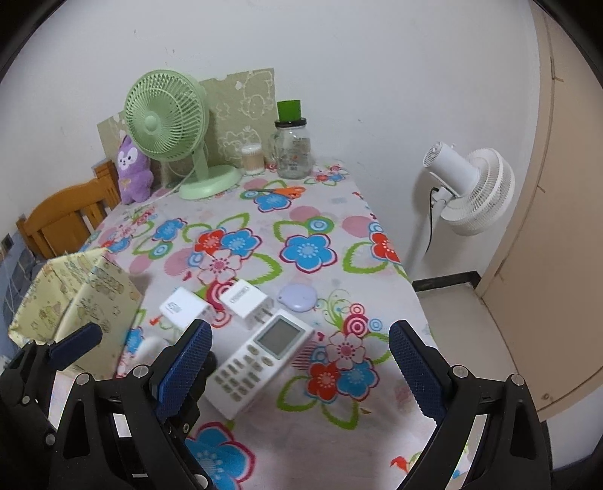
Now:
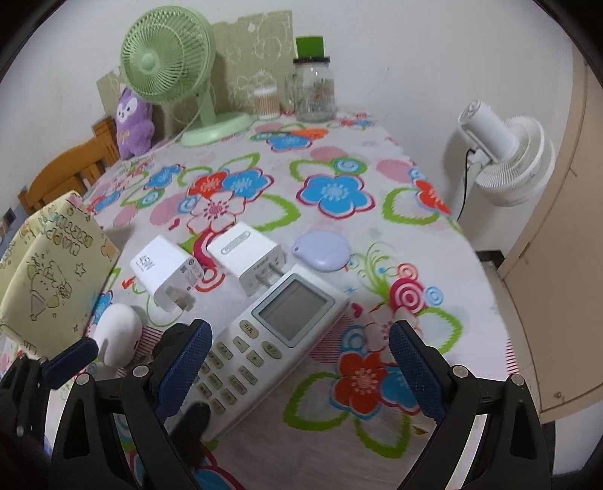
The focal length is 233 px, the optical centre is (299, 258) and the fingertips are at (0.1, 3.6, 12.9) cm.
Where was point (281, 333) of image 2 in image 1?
[272, 351]
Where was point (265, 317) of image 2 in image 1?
[262, 342]
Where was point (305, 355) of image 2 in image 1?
[288, 365]
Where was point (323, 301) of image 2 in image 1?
[297, 331]
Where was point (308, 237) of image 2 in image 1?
[288, 288]
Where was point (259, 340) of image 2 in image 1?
[259, 356]
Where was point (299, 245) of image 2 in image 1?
[282, 295]
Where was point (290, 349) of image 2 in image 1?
[278, 360]
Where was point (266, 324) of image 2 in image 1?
[263, 346]
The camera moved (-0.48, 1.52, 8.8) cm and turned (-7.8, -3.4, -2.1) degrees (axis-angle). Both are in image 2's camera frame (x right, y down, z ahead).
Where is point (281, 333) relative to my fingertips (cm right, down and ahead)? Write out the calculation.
In image 1: (272, 351)
Lens distortion: too large to triangulate
Depth by eye ≈ 12.6 cm
Right of the camera = (x - centre x) * depth / focal length = (281 - 299) * 12.6 / 233 = -1.0 cm
Down from the camera = (y - centre y) * depth / focal length = (333 - 258) * 12.6 / 233 = 4.1 cm
Offset = (right, down, depth) - fingertips = (-1.0, 4.1, 12.6) - (0.1, 3.6, 12.9) = (-1.1, 0.5, -0.3) cm
Between the fingers? yes
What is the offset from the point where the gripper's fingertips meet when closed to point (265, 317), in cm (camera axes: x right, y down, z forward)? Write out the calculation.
In image 1: (262, 342)
Lens distortion: too large to triangulate
Depth by eye ≈ 13.3 cm
Right of the camera = (x - centre x) * depth / focal length = (265 - 299) * 13.3 / 233 = -1.9 cm
Down from the camera = (y - centre y) * depth / focal length = (317 - 258) * 13.3 / 233 = 3.4 cm
Offset = (right, down, depth) - fingertips = (-1.9, 3.4, 13.3) - (0.1, 3.6, 12.9) = (-2.0, -0.2, 0.4) cm
Between the fingers? maybe
